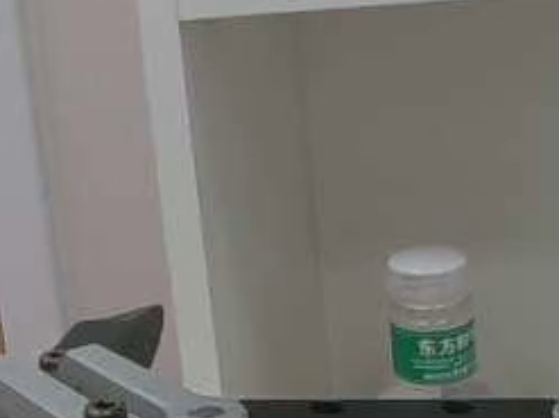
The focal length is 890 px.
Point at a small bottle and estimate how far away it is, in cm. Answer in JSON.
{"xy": [431, 308], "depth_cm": 40.5}
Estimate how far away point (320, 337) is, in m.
0.619
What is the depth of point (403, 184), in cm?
61.6
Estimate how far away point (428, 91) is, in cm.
60.0
